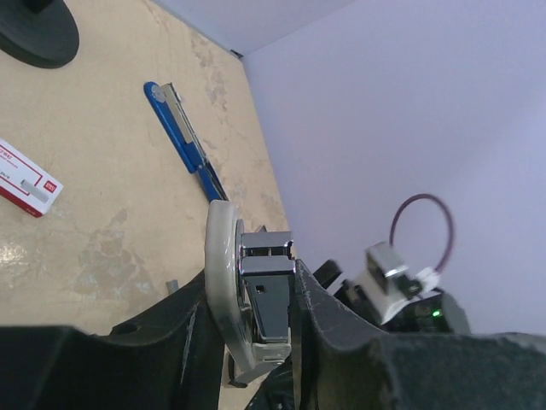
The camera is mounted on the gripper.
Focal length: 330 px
Q1. Give an estimate of the distance between the spot at (x=26, y=178) and the spot at (x=187, y=174). Report lengths in cm. Digits only.
A1. 25.8

Q2. Using depth, how far is the spot at (x=192, y=203) from the spot at (x=522, y=307)? Report lengths in cm. Digits only.
A2. 75.7

Q3. The spot at (x=316, y=266) is how far from the spot at (x=531, y=20)? Report lengths in cm. Digits only.
A3. 73.2

Q4. Who's farther from the camera here, the spot at (x=192, y=203) or the spot at (x=531, y=20)?
A4. spot at (x=531, y=20)

Q5. The spot at (x=522, y=307) is further than the spot at (x=26, y=178) by how much? Report lengths in cm. Digits only.
A5. 44.3

Q6. What's the z-distance of the spot at (x=316, y=266) from the camera? Report lengths in cm. Digits only.
A6. 91.3

Q7. Report the depth value at the spot at (x=187, y=174). Report lengths in cm. Digits only.
A7. 54.4

Q8. Depth reading at the spot at (x=499, y=376)? Report lengths in cm. Digits only.
A8. 3.1

